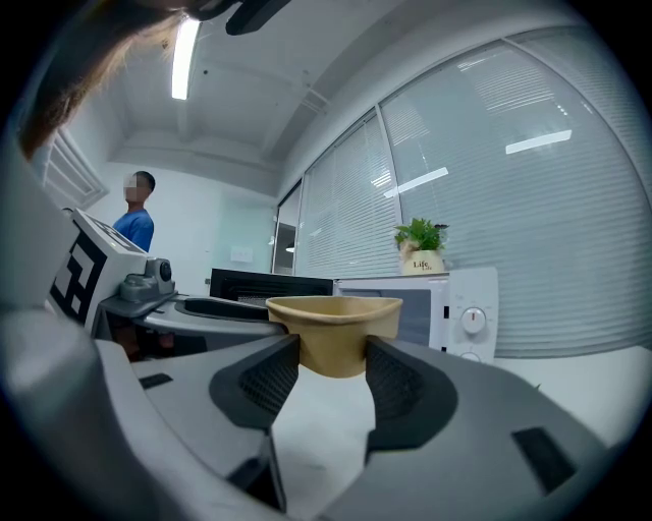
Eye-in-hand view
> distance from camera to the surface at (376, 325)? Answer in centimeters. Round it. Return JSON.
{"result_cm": 11}
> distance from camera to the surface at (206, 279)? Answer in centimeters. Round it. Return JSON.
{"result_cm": 166}
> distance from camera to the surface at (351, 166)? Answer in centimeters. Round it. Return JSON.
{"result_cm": 102}
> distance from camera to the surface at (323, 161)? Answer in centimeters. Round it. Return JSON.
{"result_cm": 140}
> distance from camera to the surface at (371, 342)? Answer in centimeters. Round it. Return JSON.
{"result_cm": 10}
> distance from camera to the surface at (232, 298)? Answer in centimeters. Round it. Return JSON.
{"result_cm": 33}
